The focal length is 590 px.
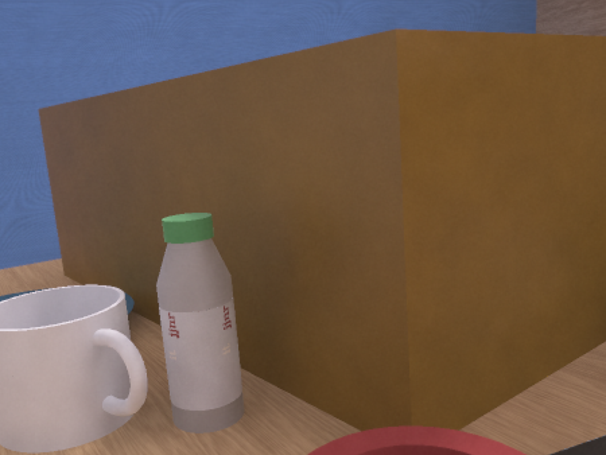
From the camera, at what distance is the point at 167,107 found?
18.19 inches

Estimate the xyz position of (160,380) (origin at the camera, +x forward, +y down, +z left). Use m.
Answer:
(0.431, 0.114, 0.106)

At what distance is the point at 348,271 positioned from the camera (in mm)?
329

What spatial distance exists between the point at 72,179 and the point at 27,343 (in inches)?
15.27

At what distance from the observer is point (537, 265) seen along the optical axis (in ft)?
1.23

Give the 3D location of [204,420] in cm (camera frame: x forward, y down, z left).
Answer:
(35.1, 11.7, 6.0)

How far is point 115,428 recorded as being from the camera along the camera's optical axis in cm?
36.3

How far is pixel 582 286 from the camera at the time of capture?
417 millimetres

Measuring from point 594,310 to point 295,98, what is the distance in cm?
27.0

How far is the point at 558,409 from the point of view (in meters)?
0.36

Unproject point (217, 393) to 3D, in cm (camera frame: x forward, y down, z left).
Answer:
(35.1, 10.0, 5.2)

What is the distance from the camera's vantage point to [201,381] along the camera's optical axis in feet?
1.14

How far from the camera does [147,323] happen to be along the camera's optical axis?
1.833 feet

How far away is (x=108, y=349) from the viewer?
356mm
